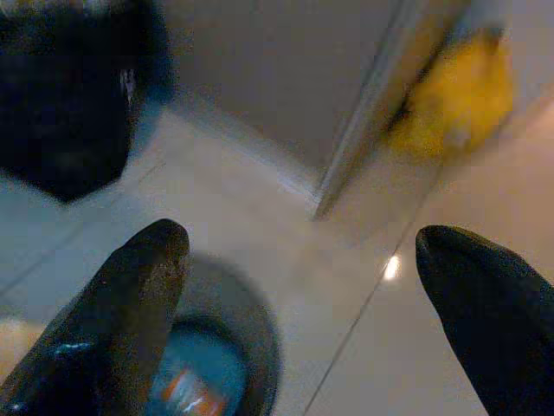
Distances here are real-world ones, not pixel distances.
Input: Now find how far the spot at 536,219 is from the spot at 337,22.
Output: 692 millimeters
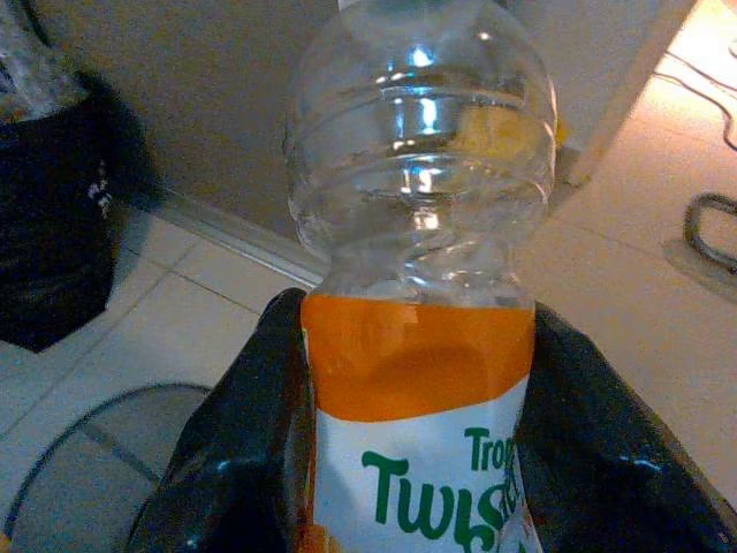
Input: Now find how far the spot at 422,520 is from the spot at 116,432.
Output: 527 millimeters
